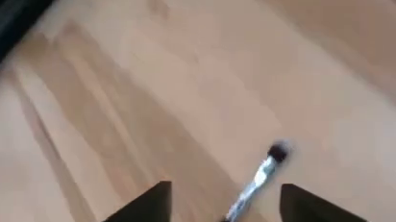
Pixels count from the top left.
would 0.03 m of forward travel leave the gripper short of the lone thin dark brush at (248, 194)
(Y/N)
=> Y.
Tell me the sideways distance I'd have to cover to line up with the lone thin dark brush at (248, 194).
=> 0.018 m right.
